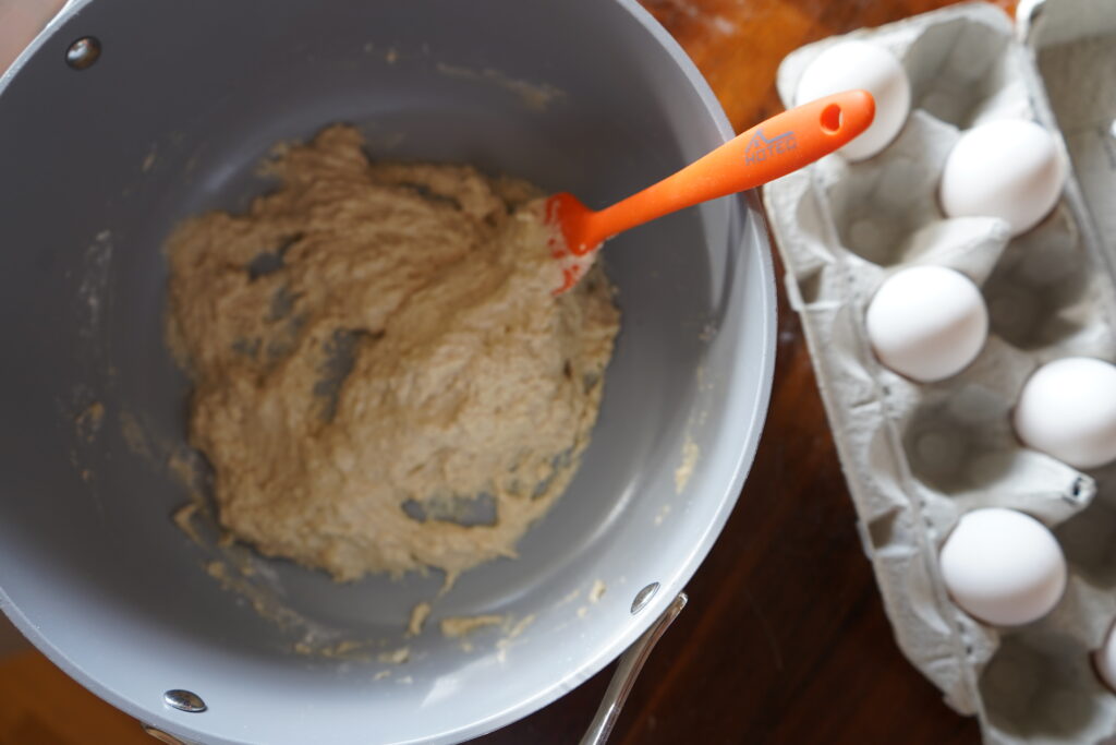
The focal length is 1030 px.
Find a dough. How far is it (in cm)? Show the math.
Position in the image: (385, 360)
Opposite edges: (215, 213), (549, 504)
Apparent size = √((549 − 215)² + (504 − 213)²) = 443 px
Real size ≈ 17.7 cm
Distance from the camera = focal length × real size ÷ apparent size = 1030 × 17.7 ÷ 443 = 41.2 cm
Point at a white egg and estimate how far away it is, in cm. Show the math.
Position in the image: (1004, 175)
Opposite edges: (939, 184), (1065, 165)
Apparent size = √((1065 − 939)² + (184 − 165)²) = 127 px
Real size ≈ 4.5 cm
Distance from the camera = focal length × real size ÷ apparent size = 1030 × 4.5 ÷ 127 = 36.5 cm
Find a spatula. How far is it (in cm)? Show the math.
Position in the image: (711, 176)
Opposite edges: (550, 247), (874, 101)
Apparent size = √((874 − 550)² + (247 − 101)²) = 355 px
Real size ≈ 10.5 cm
Distance from the camera = focal length × real size ÷ apparent size = 1030 × 10.5 ÷ 355 = 30.5 cm
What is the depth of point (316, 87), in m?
0.413
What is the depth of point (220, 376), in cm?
41.0
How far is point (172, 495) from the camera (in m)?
0.410
